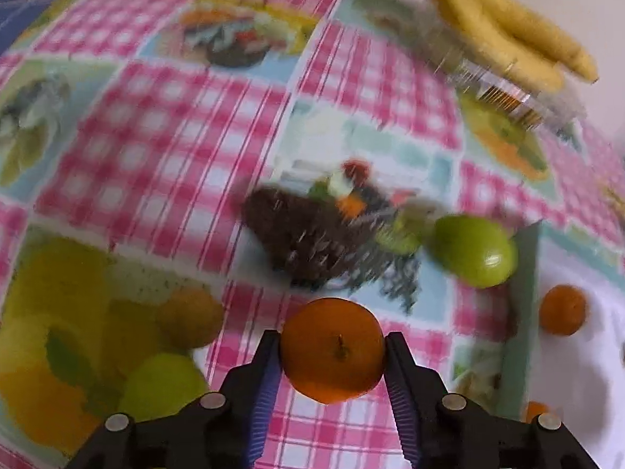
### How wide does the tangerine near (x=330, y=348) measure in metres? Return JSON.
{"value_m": 0.034}

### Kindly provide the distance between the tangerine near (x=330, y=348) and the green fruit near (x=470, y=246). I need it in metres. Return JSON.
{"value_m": 0.102}

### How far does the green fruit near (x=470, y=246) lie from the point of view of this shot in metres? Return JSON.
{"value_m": 0.161}

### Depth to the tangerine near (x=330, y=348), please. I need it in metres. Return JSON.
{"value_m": 0.098}

